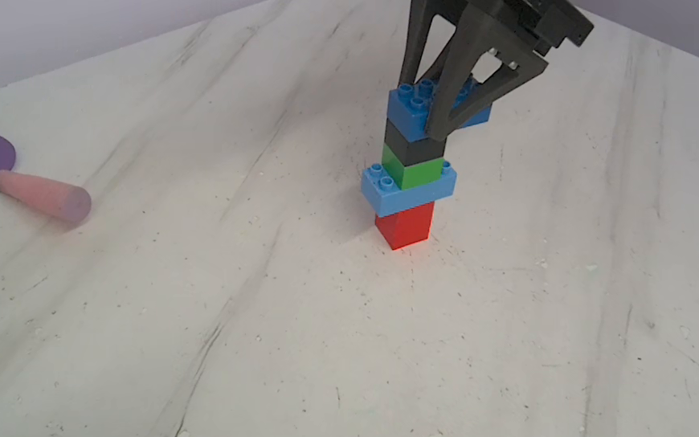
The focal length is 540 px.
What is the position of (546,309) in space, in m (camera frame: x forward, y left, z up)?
(0.395, -0.144, -0.063)

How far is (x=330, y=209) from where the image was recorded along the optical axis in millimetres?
459

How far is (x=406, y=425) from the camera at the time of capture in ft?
1.072

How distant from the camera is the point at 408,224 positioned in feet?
1.373

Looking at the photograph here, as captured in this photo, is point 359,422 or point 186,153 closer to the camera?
point 359,422

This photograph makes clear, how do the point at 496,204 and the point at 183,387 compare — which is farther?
the point at 496,204

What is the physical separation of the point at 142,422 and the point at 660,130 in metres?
0.546

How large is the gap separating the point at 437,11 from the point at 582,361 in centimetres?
23.8

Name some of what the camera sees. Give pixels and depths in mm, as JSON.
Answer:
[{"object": "black brick", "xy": [407, 148], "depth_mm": 364}, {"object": "red brick", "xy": [407, 226], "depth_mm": 419}]

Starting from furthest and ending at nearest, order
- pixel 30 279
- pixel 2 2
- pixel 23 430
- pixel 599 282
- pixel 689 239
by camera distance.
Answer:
1. pixel 2 2
2. pixel 689 239
3. pixel 599 282
4. pixel 30 279
5. pixel 23 430

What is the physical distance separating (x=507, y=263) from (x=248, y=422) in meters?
0.227

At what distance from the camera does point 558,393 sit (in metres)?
0.348

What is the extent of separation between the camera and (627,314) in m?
0.396

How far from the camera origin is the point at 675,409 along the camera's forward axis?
34.4 cm

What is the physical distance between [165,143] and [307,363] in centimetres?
26.6

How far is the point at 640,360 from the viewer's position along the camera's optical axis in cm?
36.8

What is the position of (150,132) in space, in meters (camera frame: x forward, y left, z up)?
(0.521, 0.192, 0.076)

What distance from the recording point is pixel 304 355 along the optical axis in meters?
0.357
